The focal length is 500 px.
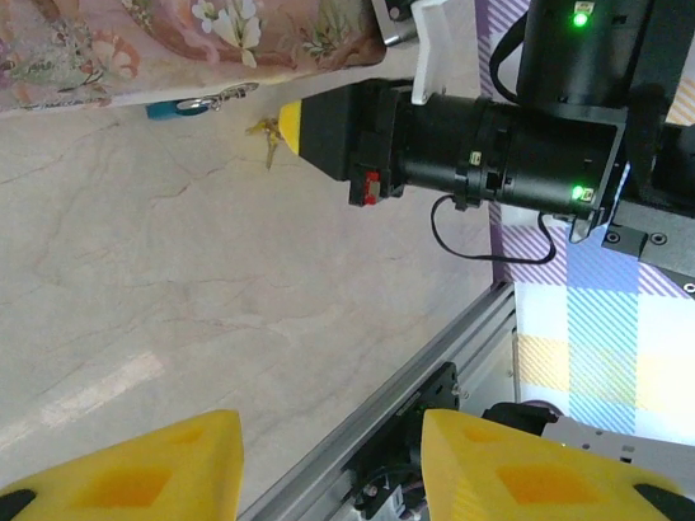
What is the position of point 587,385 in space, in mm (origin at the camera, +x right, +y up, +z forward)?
(353, -184, 749)

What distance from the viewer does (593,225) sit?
0.255 meters

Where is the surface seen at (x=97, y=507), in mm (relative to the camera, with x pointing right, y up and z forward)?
(-31, -31, 61)

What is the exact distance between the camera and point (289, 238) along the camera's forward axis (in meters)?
0.376

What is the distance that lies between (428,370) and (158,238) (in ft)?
1.212

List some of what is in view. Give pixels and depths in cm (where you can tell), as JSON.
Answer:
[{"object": "pale bench", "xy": [120, 284], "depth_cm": 27.4}, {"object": "metal rail", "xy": [374, 416], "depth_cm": 48.6}, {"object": "key", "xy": [268, 137], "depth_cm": 35.2}, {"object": "padlock", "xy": [169, 107]}, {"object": "pink fairy-picture box", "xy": [120, 18], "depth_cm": 17.6}]

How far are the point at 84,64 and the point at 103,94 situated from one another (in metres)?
0.011

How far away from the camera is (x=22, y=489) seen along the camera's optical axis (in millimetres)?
64

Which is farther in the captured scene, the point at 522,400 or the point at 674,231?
the point at 522,400

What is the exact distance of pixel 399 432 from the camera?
0.514 m

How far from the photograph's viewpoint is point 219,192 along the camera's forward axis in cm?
32.2

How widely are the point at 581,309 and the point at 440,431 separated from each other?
0.710 metres

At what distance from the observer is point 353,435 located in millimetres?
463

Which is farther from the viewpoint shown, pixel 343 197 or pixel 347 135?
pixel 343 197

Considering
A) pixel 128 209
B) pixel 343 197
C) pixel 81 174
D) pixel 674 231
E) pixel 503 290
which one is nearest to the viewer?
pixel 674 231

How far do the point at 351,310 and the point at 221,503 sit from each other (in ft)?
1.208

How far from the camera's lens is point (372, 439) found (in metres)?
0.486

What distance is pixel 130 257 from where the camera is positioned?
0.911 feet
